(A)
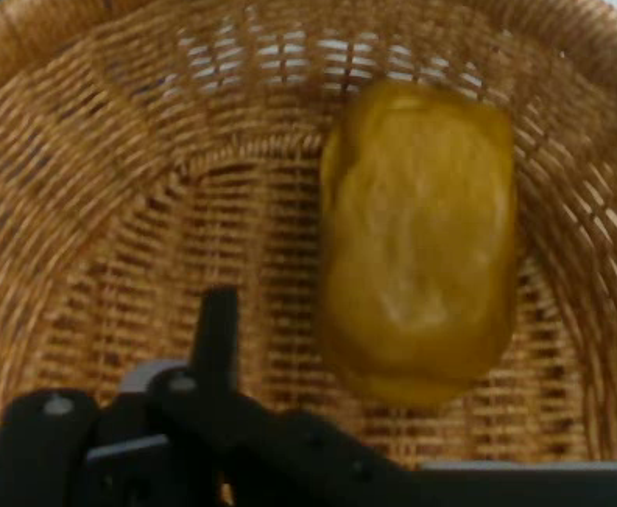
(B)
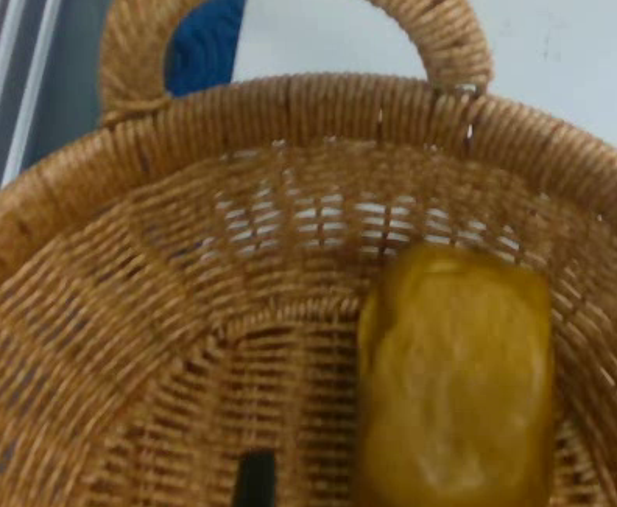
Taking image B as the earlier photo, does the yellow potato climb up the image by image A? yes
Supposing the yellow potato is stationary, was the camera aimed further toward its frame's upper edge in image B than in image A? yes
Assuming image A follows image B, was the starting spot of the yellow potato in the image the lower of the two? yes
